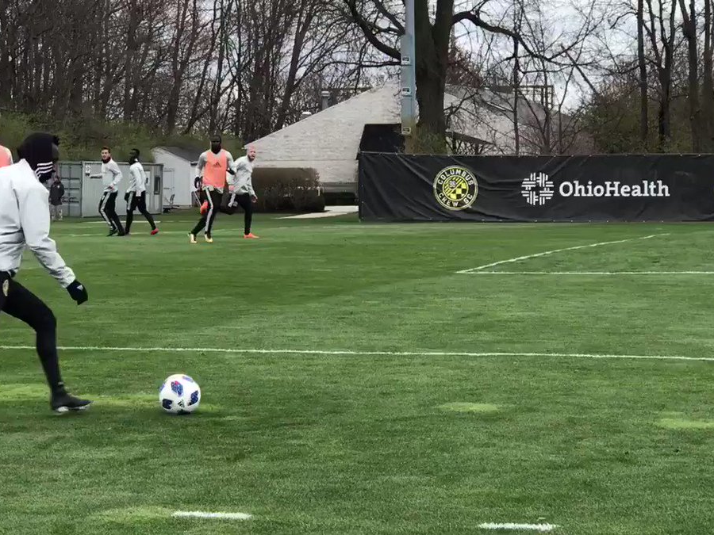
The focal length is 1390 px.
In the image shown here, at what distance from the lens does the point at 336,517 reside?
209 inches

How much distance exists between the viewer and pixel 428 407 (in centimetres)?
781

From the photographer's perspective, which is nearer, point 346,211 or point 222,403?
point 222,403

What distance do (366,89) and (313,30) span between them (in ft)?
27.4

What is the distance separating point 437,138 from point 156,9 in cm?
2612

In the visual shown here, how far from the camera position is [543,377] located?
350 inches

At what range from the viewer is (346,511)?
17.7 feet

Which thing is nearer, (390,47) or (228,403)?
(228,403)

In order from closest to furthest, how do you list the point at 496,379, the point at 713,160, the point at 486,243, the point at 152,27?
the point at 496,379 < the point at 486,243 < the point at 713,160 < the point at 152,27

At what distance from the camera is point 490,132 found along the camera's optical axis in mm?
73867

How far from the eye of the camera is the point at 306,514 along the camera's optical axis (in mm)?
5342

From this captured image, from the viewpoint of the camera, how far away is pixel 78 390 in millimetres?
8495

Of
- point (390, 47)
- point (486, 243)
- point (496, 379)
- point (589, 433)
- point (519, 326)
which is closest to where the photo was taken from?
point (589, 433)

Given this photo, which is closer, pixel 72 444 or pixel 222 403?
pixel 72 444

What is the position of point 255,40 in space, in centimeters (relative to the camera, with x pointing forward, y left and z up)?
(7090, 521, 1165)

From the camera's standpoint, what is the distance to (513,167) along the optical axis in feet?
114

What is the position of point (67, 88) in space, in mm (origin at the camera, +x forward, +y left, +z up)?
(57475, 12002, 7442)

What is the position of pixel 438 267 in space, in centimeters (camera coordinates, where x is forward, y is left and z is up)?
(1851, -108, 0)

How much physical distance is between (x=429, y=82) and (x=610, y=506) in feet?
131

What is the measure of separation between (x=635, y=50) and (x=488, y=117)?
18.6 metres

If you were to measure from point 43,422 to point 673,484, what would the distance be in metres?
3.40

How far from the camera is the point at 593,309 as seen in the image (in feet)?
42.7

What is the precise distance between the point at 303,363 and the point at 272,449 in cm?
296
